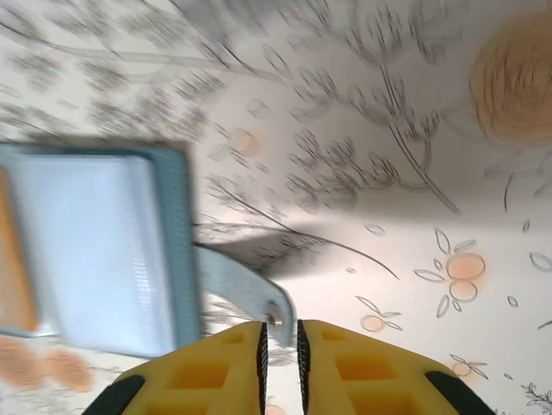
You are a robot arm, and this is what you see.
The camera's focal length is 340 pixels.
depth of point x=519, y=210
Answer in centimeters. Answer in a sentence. The camera sees point x=519, y=210 at a depth of 11.3 centimeters.
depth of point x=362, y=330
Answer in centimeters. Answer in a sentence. The camera sees point x=362, y=330 at a depth of 14.1 centimeters.
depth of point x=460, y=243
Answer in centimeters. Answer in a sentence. The camera sees point x=460, y=243 at a depth of 12.1 centimeters.
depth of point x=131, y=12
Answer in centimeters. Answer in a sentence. The camera sees point x=131, y=12 at a depth of 12.2 centimeters.
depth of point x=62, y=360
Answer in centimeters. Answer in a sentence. The camera sees point x=62, y=360 at a depth of 19.3 centimeters.
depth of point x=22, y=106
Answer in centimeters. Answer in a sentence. The camera sees point x=22, y=106 at a depth of 14.6 centimeters.
